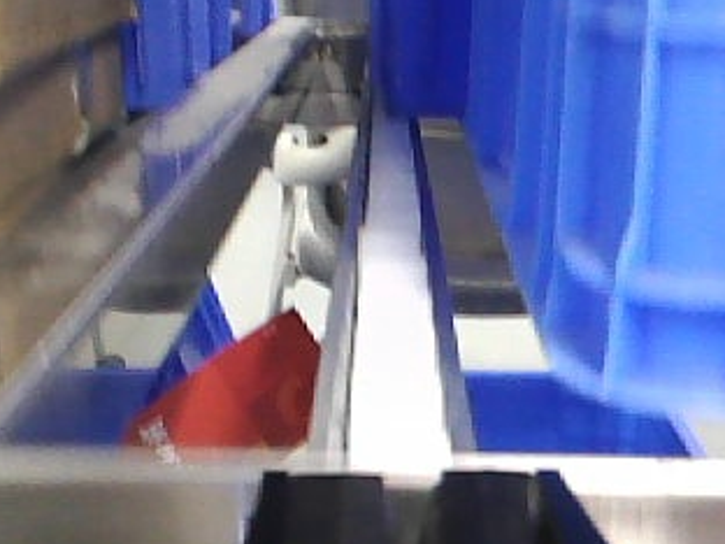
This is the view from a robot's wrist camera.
From where the picture was taken, the point at [682, 147] is about 24 centimetres away.
In the comparison between the point at [607, 287] and the point at [280, 500], the closer to the camera is the point at [280, 500].
Looking through the camera, the point at [603, 542] is about 10 centimetres away.
The point at [263, 535] lies at roughly 10 centimetres from the camera.
